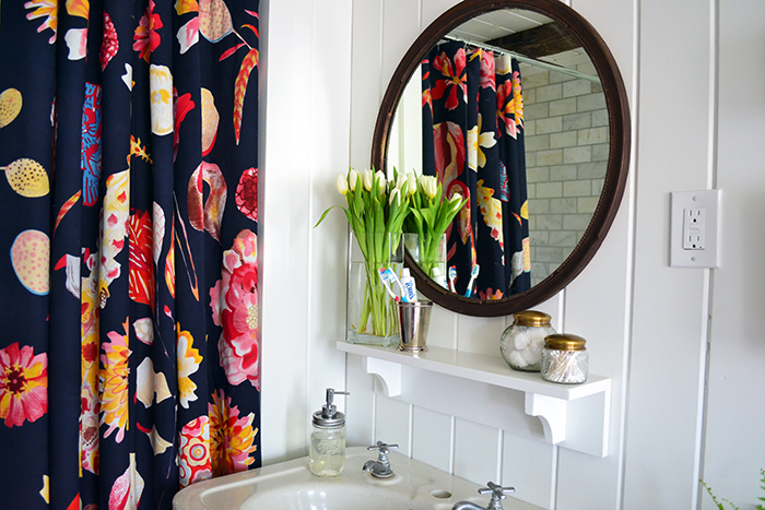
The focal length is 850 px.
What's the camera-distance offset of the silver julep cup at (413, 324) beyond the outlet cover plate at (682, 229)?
I'd say 0.29 metres.

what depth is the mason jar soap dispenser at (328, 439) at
I'd say 1.58 metres.

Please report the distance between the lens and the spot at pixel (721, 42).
It's roughly 1.25 metres from the lens.

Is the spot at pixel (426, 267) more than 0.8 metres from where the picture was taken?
yes

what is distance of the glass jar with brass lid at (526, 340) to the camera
Its depth is about 1.40 metres.

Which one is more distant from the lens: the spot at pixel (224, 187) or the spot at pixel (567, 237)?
The spot at pixel (224, 187).

